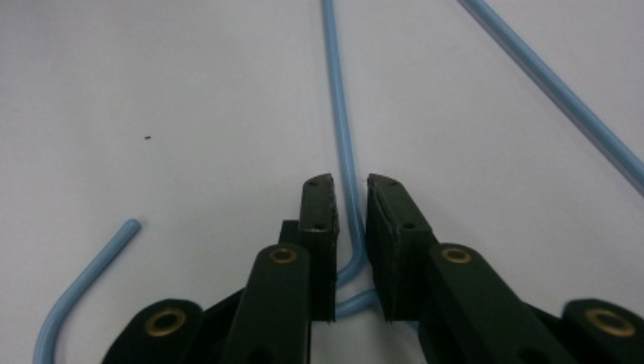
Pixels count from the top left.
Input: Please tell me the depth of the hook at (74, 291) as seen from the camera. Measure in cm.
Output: about 10.4 cm
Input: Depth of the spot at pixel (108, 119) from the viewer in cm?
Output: about 12.8 cm
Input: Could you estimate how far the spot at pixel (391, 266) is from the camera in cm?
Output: about 7.3 cm
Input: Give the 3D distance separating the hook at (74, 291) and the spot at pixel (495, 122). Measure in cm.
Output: about 15.3 cm
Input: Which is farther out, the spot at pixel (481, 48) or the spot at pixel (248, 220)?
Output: the spot at pixel (481, 48)
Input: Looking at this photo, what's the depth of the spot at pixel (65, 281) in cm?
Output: about 10.6 cm
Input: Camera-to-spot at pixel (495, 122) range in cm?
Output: about 12.2 cm
